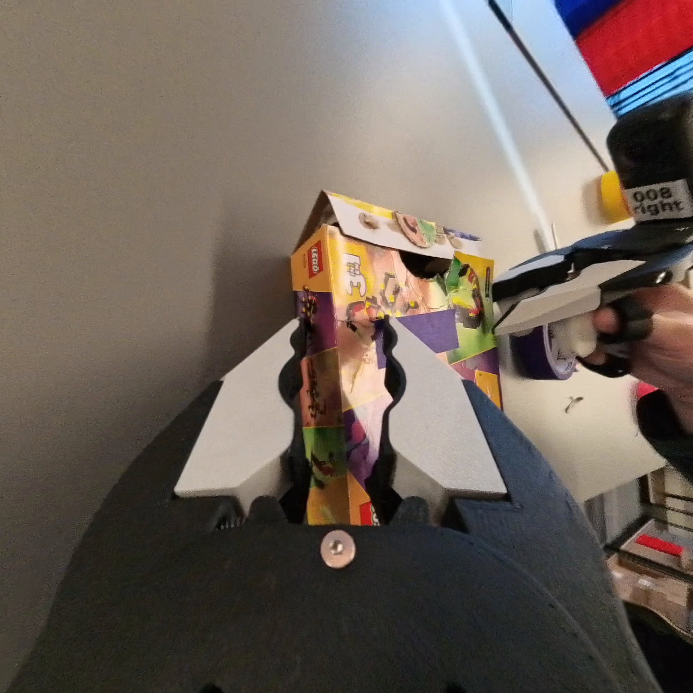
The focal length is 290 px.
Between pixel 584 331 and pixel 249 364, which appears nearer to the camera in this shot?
pixel 249 364

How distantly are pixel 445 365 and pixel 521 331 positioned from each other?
0.198 meters

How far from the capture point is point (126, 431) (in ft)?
0.398

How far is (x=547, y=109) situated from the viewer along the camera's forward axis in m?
0.419

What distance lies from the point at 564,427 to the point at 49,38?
20.67 inches

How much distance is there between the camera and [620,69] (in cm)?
273.6

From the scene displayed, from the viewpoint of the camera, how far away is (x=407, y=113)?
240 millimetres

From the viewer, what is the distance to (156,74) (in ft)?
0.451

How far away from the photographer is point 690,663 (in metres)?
0.300

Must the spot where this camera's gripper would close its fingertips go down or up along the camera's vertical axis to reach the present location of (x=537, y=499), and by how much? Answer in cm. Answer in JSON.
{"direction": "down", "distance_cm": 4.6}

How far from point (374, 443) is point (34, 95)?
0.649ft

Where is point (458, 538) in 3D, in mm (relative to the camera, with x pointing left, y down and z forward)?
(-20, 34, 51)

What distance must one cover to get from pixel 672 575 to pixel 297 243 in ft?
11.584

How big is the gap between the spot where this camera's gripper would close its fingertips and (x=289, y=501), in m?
0.101

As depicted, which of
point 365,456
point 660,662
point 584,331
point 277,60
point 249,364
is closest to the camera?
point 249,364

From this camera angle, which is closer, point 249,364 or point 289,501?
point 249,364

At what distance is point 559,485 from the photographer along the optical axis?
2.50 inches

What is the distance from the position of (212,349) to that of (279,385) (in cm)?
6.9

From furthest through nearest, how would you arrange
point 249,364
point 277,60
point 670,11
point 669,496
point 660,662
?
point 669,496 > point 670,11 > point 660,662 > point 277,60 > point 249,364

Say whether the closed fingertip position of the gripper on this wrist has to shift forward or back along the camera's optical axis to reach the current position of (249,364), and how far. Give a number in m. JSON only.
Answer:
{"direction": "back", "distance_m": 0.052}

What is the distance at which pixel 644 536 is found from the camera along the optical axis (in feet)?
8.656

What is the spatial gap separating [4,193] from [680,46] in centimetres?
468.2

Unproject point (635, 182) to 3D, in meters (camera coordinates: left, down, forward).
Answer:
(-0.212, -0.121, 0.214)

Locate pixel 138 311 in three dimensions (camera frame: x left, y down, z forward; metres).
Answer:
(0.091, -0.015, 0.127)

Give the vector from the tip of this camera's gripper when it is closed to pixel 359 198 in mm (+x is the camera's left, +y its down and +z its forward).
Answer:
(-10, -90, 51)

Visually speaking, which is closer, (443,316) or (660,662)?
(443,316)

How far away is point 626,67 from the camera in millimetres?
2724
